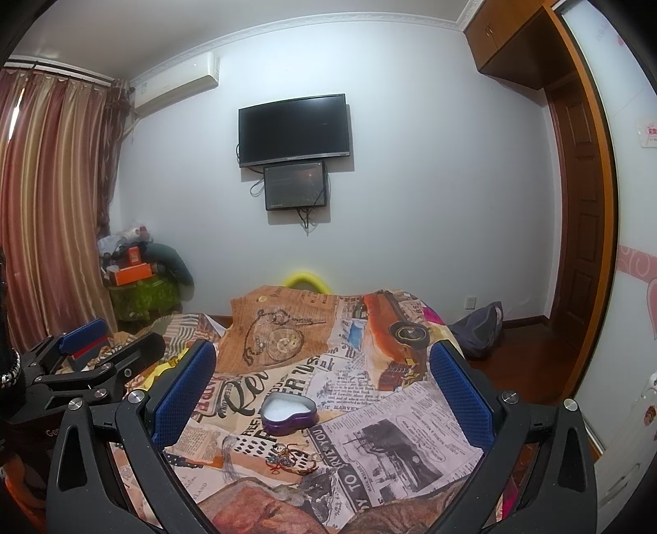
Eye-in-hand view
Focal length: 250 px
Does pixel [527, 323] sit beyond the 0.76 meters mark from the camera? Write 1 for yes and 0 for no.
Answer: 1
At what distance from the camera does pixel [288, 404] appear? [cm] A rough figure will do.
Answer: Depth: 43 centimeters.
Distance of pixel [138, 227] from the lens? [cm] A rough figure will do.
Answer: About 158 centimeters.
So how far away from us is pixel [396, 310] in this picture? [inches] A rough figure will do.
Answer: Somewhere near 36 inches.
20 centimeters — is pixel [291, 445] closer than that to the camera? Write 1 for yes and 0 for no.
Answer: 0
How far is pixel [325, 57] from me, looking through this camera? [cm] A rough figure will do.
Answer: Maybe 133 centimeters.
